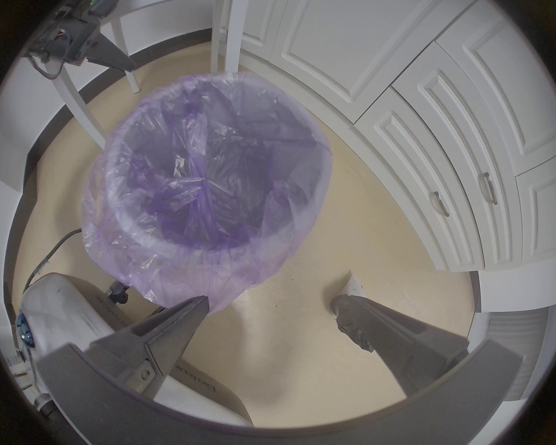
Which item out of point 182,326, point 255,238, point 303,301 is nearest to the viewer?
point 182,326

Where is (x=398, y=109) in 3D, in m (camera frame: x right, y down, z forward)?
(0.335, -0.313, 0.292)

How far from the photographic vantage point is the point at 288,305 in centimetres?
33.7

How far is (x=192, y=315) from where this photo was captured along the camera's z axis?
0.069m

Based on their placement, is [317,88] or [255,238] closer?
[255,238]

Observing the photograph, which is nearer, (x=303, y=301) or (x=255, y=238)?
(x=255, y=238)

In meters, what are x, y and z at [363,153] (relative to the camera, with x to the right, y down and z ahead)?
(0.314, -0.253, 0.486)

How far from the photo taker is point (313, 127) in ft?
0.508

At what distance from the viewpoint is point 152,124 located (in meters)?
0.138

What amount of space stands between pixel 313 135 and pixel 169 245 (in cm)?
17.2

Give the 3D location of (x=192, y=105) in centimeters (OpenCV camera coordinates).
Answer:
(-11.6, -15.9, 15.8)

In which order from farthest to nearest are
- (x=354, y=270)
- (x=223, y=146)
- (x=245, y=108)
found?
(x=354, y=270), (x=223, y=146), (x=245, y=108)

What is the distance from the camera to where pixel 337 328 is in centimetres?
35.3

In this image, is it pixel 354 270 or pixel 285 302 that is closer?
pixel 285 302

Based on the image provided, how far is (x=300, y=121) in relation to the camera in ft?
0.517

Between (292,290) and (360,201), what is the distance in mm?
351

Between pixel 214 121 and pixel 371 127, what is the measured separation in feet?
1.538

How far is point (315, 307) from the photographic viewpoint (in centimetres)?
35.2

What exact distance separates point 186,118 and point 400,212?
71.7 cm

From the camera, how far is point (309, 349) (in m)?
0.323

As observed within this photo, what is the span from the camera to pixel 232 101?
166 millimetres

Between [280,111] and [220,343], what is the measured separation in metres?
0.450

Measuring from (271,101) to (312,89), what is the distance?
0.423m
